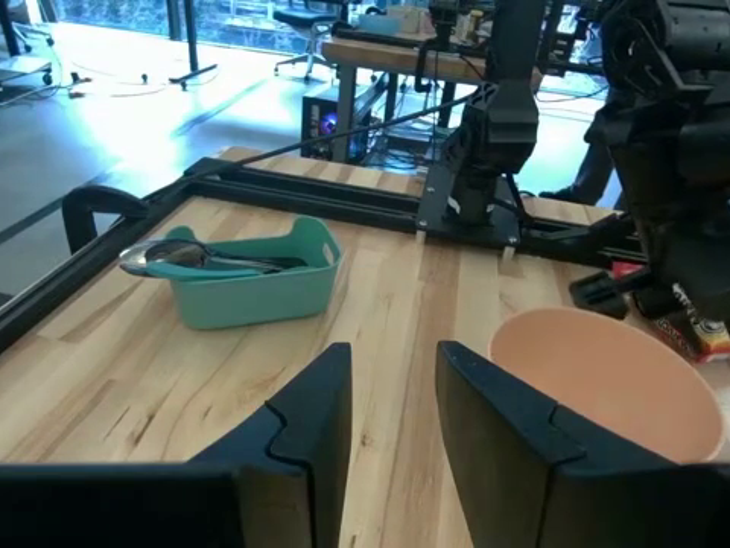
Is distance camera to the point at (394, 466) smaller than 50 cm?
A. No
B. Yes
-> B
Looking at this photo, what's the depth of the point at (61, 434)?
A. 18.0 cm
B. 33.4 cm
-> B
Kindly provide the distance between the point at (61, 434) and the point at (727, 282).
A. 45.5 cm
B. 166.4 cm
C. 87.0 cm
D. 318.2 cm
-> A
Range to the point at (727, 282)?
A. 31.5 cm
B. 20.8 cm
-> A
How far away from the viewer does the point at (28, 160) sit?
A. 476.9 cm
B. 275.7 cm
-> B
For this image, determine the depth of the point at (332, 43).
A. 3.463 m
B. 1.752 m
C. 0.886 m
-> B
